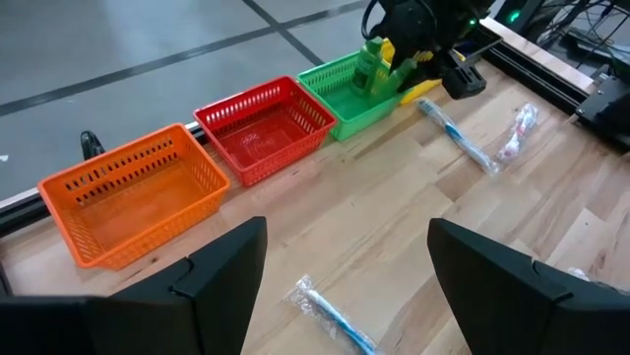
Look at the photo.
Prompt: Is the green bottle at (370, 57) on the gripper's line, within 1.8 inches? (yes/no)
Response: No

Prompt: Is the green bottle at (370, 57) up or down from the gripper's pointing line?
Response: Up

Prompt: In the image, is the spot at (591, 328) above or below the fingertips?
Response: Below

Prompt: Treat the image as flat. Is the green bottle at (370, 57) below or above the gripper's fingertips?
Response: Above

